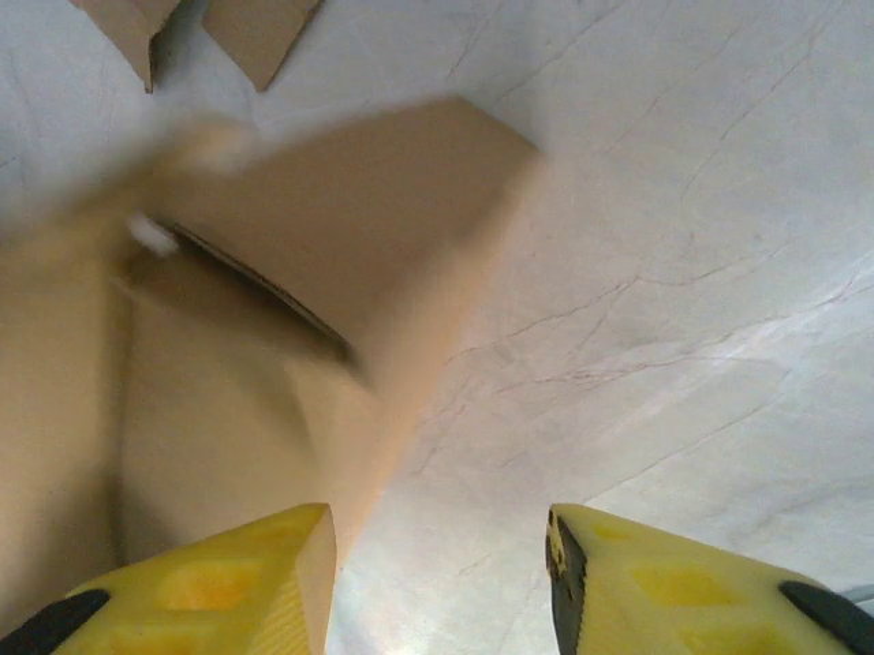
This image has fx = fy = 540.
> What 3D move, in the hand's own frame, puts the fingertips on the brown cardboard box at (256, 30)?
6.9 centimetres left, 8.5 centimetres up and 16.6 centimetres forward.
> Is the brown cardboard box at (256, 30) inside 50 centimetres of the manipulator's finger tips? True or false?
True.
